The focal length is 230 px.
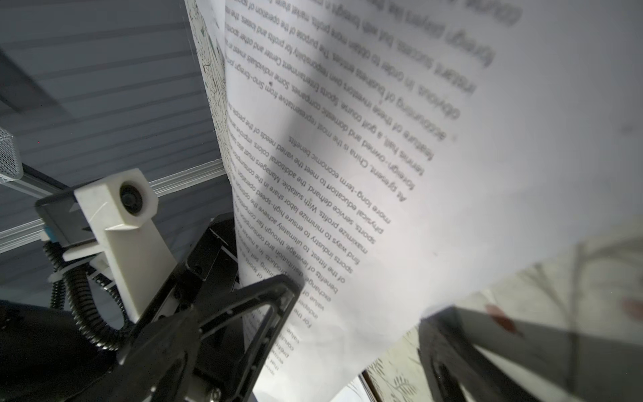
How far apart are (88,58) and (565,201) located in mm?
612

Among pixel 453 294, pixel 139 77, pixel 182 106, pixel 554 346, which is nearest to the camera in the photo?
pixel 554 346

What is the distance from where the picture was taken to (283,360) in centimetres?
14.8

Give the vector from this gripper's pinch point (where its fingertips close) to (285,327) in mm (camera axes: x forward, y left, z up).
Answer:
(44, 14, -25)

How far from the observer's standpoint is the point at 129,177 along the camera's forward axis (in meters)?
0.145

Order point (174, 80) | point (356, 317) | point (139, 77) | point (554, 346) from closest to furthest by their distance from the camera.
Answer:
point (554, 346)
point (356, 317)
point (139, 77)
point (174, 80)

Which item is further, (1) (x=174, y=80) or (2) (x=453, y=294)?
(1) (x=174, y=80)

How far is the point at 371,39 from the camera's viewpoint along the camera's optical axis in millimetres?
69

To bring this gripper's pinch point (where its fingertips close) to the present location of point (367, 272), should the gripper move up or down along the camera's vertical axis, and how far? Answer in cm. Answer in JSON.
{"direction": "up", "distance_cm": 1.8}

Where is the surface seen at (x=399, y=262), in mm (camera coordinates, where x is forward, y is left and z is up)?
(90, -35, -25)

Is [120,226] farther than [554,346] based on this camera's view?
Yes

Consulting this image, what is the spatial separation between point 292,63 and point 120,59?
51.8 centimetres

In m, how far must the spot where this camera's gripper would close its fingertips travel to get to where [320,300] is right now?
0.027

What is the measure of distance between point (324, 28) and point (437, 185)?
0.064m

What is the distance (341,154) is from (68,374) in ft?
0.695

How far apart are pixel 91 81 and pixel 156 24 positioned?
16.8cm

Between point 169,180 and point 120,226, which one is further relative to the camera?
point 169,180

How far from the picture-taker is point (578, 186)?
1.63 inches

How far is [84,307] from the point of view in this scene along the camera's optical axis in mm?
135

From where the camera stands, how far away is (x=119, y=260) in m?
0.134

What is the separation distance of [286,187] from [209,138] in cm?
75.0

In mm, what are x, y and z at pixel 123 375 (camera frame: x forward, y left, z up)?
(61, 51, -45)

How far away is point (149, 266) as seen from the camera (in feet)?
0.508

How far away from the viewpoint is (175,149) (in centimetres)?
73.0

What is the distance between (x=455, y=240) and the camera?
0.068 meters

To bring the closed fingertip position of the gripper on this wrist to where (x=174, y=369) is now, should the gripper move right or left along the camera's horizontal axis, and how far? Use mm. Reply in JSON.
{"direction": "left", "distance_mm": 47}

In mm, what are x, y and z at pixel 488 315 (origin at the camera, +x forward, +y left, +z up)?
(68, -54, -34)
